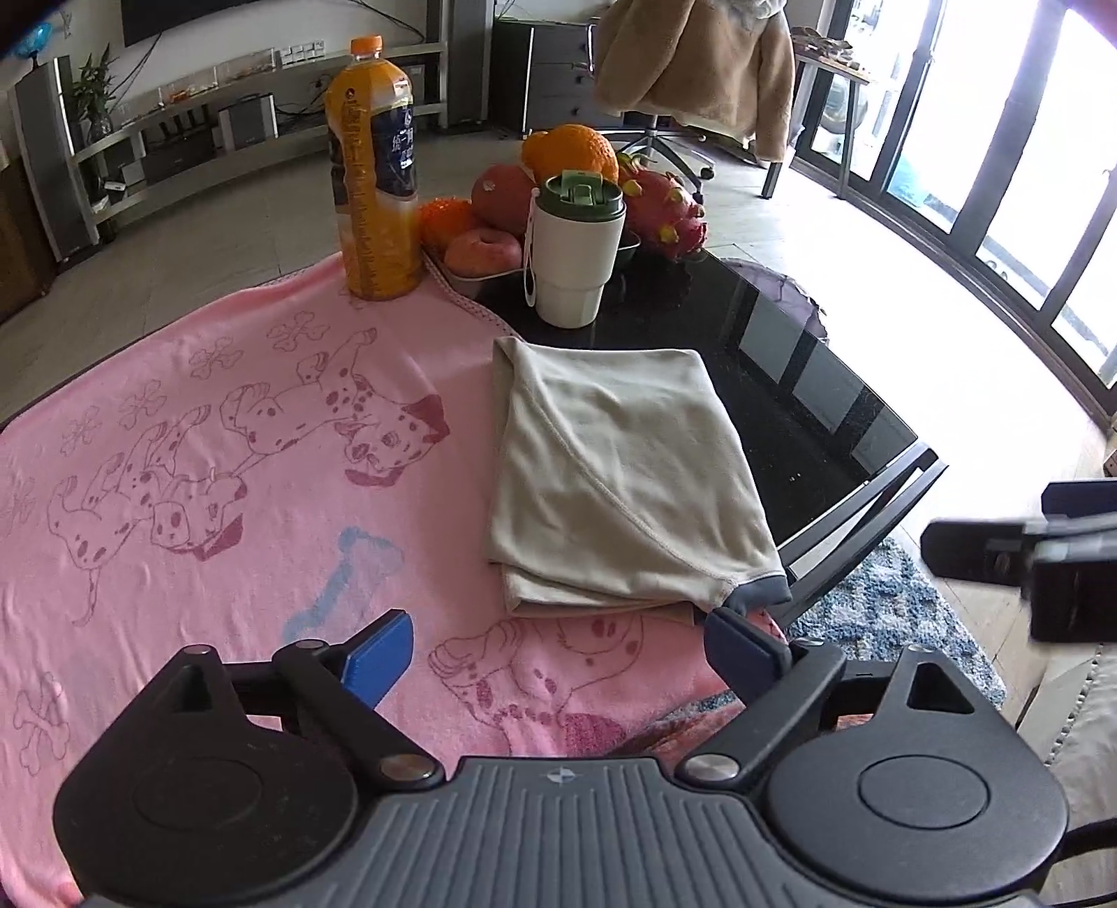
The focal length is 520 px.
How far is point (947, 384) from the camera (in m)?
1.188
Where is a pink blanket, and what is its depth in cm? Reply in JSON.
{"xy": [209, 446], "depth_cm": 37.6}
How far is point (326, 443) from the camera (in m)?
0.388
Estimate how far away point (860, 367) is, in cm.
115.8
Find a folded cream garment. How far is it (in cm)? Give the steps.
Pixel: (615, 482)
Endpoints: (495, 478), (750, 470)
Apparent size = √((750 - 495)² + (478 - 470)²) = 255 px
Actual size ≈ 19.2 cm
Distance = focal length · actual size / apparent size = 520 · 19.2 / 255 = 39.2 cm
